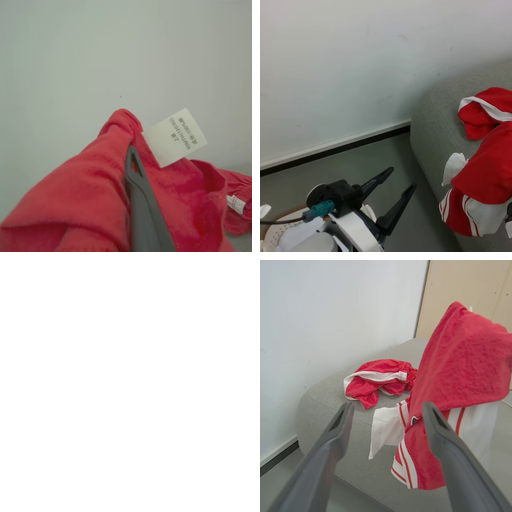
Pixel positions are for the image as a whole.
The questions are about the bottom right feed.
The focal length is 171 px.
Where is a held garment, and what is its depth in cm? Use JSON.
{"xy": [467, 361], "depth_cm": 17.2}
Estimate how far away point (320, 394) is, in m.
0.504
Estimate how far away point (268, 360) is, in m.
0.504
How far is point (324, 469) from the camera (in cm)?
6.6
